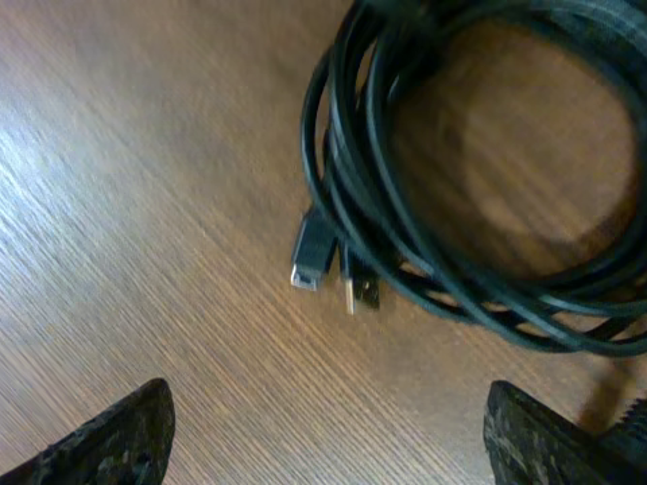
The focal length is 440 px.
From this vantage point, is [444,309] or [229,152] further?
[229,152]

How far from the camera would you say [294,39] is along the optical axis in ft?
0.586

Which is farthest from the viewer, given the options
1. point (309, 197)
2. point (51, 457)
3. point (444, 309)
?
point (309, 197)

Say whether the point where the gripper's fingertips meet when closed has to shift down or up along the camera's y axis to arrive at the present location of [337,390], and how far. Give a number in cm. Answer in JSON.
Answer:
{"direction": "down", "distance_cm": 2.4}

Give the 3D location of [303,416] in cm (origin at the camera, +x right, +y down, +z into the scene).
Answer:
(-0.8, 6.9, 17.4)

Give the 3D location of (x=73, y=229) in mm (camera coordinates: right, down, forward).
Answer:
(-108, -5, 189)

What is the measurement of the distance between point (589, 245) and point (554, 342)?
4.1 centimetres

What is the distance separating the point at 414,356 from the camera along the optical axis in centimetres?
16.9

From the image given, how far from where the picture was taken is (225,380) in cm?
17.8

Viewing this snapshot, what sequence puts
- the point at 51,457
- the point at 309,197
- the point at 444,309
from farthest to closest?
the point at 309,197, the point at 444,309, the point at 51,457

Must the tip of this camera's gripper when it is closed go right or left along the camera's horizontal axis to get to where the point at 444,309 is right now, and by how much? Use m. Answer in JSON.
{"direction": "right", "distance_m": 0.041}

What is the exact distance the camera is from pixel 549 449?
2.64 inches

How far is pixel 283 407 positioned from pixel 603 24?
0.606ft

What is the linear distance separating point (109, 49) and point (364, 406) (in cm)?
18.5

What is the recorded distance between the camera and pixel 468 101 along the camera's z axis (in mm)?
168

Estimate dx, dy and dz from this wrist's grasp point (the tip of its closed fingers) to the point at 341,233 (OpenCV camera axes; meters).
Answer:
(0.005, -0.038, 0.062)

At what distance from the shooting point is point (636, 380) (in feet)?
0.516

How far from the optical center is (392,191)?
143mm

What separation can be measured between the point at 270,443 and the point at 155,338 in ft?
0.209

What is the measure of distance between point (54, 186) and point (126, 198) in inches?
1.35

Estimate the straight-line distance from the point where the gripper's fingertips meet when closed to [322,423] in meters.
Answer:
0.086

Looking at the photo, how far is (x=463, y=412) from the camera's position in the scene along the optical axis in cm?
16.5

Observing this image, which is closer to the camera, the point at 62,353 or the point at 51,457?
the point at 51,457

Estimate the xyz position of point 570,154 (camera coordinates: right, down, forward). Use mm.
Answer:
(93, -33, 163)

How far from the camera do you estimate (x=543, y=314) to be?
0.471 feet

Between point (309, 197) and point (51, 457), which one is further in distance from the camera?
point (309, 197)
